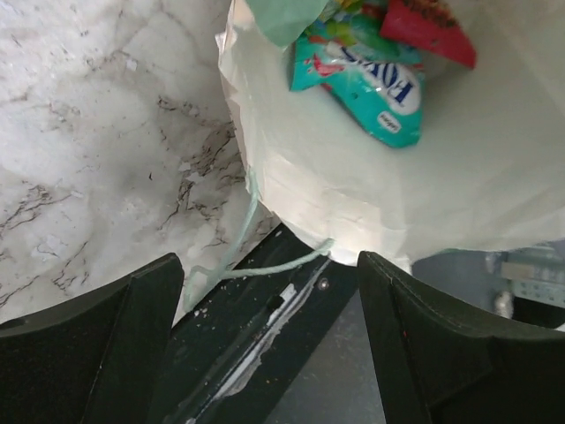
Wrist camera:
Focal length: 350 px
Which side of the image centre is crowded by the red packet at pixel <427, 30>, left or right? Right
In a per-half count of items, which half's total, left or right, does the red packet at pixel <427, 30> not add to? Left
